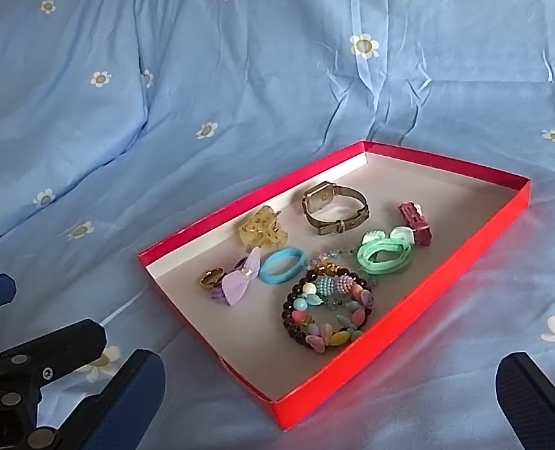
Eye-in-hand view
<question>Depth-wise, pixel (4, 76) or the shallow red box at (451, 271): which comes first?</question>
<answer>shallow red box at (451, 271)</answer>
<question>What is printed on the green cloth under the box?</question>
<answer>The cloth is blue rather than green, and it is printed with white daisy-like flowers.</answer>
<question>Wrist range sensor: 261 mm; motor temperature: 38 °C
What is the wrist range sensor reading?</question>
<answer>261 mm</answer>
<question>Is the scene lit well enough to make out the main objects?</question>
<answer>Yes, the light is soft and fairly even, and the main objects are clear enough to make out.</answer>
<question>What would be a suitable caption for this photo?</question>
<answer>A robot gripper reaches toward an open box of bracelets, hair ties and other small accessories on a floral cloth.</answer>
